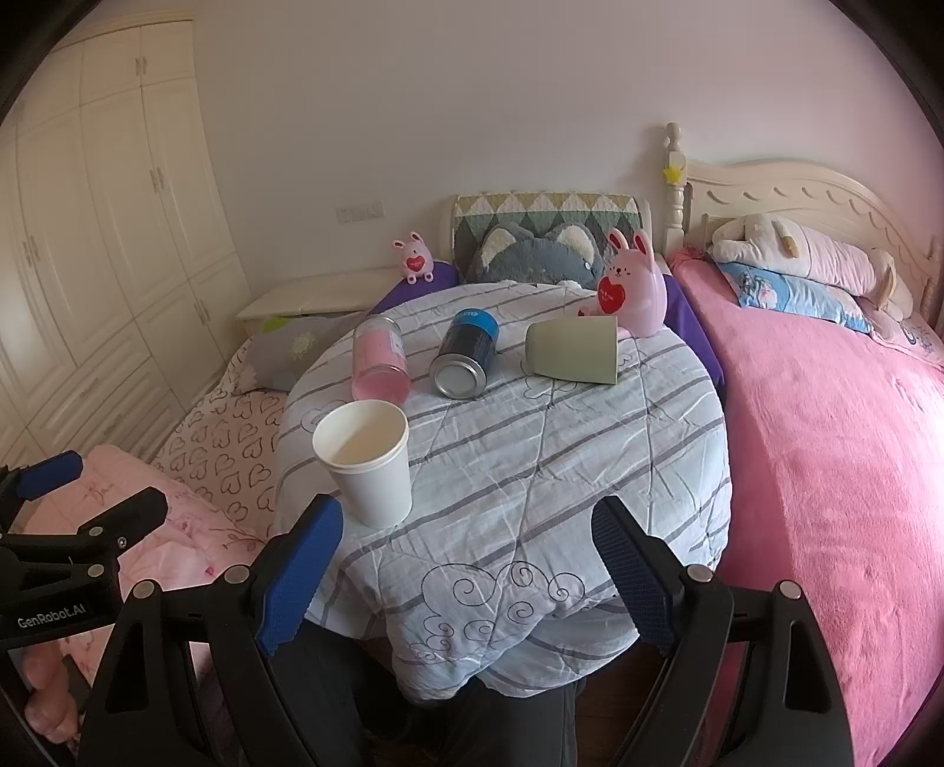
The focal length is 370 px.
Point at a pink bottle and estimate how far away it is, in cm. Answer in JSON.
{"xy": [382, 376], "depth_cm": 37.9}
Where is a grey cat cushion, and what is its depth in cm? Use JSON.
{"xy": [509, 254], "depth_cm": 103.8}
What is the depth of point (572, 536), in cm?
25.7
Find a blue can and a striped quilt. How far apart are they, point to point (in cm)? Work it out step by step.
Blue can: at (460, 366), depth ≈ 37.5 cm
Striped quilt: at (493, 582), depth ≈ 24.6 cm
Difference across the image ≈ 17.3 cm
Depth difference = 37.5 − 24.6 = 12.9 cm
Total distance = √(difference across the image² + depth difference²) = √(17.3² + 12.9²) = 21.6 cm
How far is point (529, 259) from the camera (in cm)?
101.0
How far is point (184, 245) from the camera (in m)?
1.358
